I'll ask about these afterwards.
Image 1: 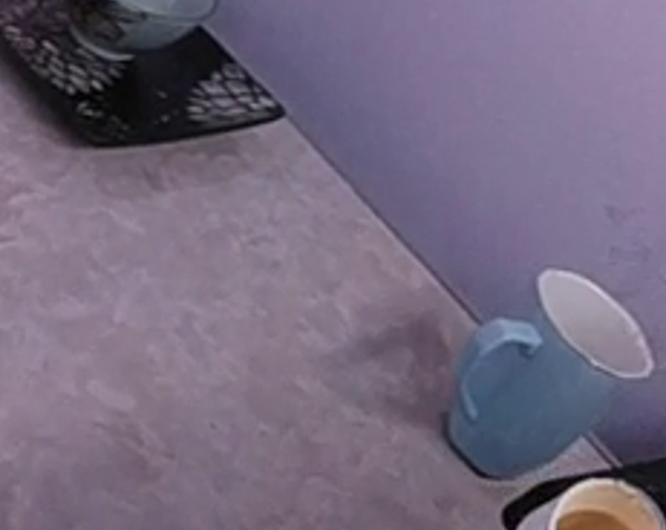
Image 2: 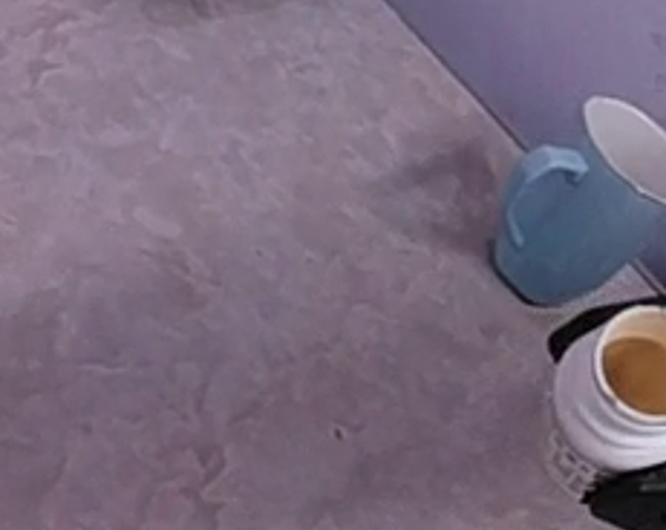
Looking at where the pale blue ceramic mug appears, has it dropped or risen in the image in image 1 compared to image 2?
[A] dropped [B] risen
[A]
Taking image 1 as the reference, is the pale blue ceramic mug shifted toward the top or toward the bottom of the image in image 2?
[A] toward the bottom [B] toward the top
[B]
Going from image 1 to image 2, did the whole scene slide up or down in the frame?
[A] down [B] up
[B]
